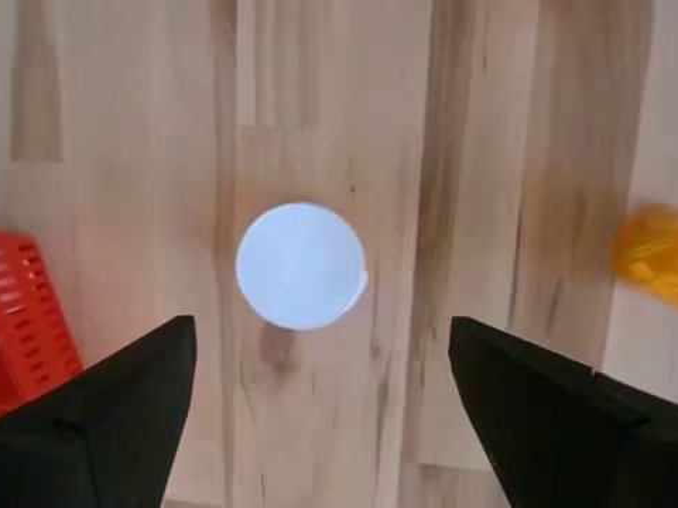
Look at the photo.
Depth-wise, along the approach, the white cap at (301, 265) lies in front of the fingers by 0.053 metres.
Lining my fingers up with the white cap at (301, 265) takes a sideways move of 0.005 metres left.
